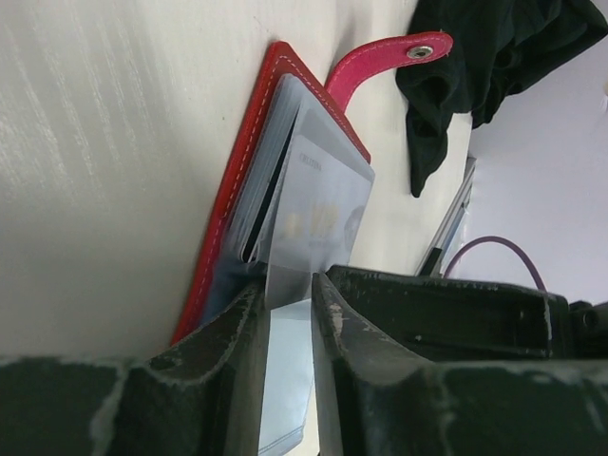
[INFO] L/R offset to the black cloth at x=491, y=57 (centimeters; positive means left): -14
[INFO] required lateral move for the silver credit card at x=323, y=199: right
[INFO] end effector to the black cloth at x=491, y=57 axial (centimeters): 19
